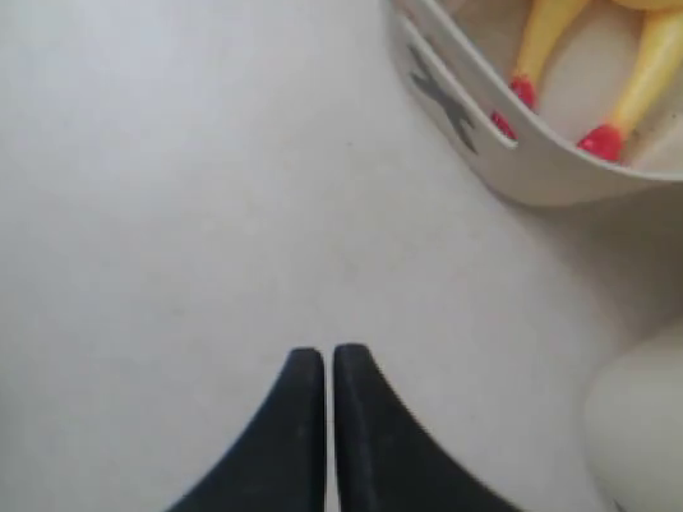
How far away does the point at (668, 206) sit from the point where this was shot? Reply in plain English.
13.4 inches from the camera.
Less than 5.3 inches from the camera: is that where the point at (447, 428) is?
No
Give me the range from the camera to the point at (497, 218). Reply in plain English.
I'd say 13.6 inches.
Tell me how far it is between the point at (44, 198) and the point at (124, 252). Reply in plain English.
approx 2.3 inches
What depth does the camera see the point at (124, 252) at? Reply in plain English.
It's about 14.1 inches away.
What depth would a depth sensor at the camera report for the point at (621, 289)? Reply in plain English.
Depth: 13.3 inches.
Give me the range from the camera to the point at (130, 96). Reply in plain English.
Estimated at 14.5 inches.
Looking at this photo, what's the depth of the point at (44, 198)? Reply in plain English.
The depth is 14.4 inches.
